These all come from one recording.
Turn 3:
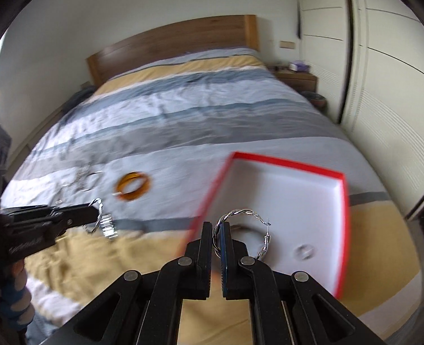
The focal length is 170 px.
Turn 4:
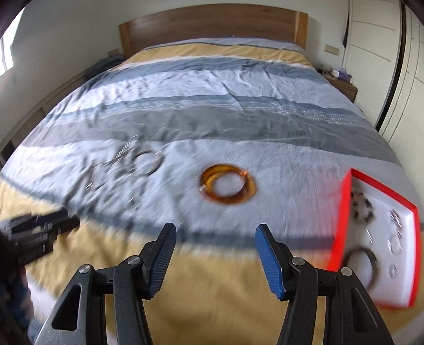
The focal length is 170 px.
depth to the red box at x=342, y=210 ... 8 inches
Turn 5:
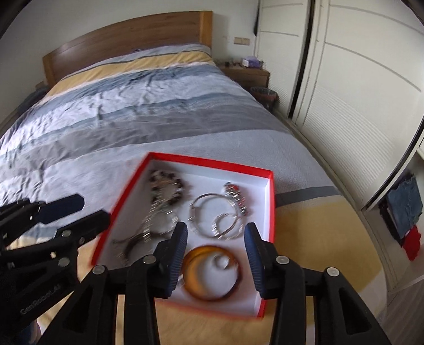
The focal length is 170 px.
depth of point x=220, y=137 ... 14 inches
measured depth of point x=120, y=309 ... 5 inches
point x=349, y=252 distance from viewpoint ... 7 inches
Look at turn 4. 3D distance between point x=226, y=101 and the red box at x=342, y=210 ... 16 inches
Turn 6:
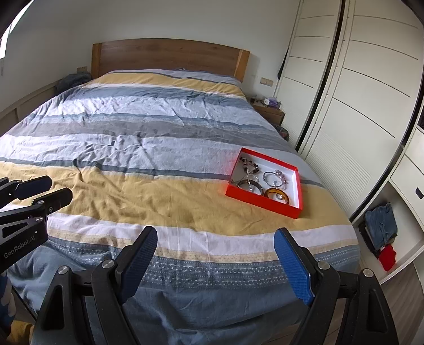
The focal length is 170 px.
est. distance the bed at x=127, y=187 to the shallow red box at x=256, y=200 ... 13 inches
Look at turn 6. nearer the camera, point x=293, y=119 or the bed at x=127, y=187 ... The bed at x=127, y=187
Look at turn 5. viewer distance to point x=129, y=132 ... 15 inches
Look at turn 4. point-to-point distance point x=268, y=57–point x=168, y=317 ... 53 inches
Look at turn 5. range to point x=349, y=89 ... 25 inches
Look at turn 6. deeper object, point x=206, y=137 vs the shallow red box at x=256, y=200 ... Point x=206, y=137
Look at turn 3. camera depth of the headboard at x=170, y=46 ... 52 inches
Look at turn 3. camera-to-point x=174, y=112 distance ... 23 inches
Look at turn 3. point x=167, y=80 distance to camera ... 40 inches
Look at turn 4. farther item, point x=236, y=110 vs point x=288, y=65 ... Point x=288, y=65
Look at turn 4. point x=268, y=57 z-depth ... 38 inches
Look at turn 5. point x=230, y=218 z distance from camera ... 9 inches
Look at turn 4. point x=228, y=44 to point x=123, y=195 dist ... 52 inches
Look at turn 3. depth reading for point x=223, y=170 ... 11 inches
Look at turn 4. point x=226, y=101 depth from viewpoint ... 18 inches
